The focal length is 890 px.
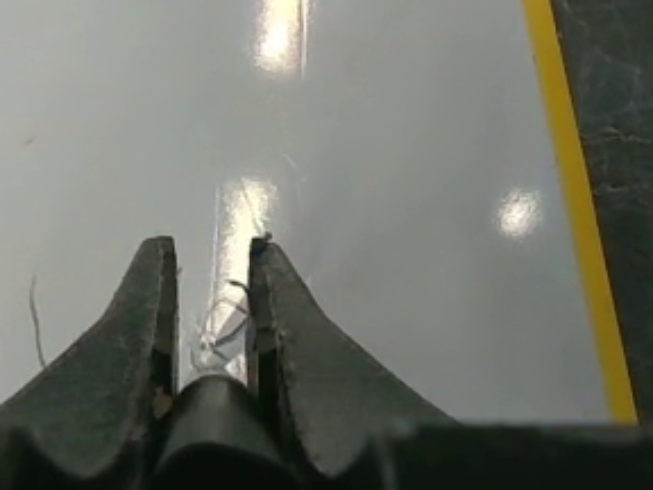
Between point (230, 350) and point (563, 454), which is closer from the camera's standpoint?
point (563, 454)

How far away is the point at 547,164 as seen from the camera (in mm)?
204

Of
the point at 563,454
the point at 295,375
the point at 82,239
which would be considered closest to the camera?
the point at 563,454

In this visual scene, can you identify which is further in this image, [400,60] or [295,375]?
[400,60]

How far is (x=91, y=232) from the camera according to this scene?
22.3 cm

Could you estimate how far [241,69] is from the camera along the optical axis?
0.676 ft

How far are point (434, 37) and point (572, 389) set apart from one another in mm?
88

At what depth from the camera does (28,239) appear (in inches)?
8.90

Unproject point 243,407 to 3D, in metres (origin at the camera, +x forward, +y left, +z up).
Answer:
(0.097, 0.009, -0.017)

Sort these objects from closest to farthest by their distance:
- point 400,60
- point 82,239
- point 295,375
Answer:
point 295,375 → point 400,60 → point 82,239

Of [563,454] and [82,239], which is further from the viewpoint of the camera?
[82,239]

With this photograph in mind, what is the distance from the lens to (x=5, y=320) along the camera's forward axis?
234mm

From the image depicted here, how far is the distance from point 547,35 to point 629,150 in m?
0.108

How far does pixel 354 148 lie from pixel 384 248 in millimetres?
25

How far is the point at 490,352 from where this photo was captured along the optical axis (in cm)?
21.6

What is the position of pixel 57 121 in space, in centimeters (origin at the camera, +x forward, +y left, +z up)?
(21.6, 6.8, 3.1)

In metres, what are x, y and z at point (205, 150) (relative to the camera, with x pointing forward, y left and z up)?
(0.213, 0.030, 0.023)

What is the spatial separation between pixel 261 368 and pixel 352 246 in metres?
0.116

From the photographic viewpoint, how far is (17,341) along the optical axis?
23.5cm

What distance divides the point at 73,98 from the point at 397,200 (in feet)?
0.274

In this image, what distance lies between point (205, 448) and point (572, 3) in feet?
0.879

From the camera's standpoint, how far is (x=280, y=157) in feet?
0.690

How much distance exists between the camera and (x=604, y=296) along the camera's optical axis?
0.212m
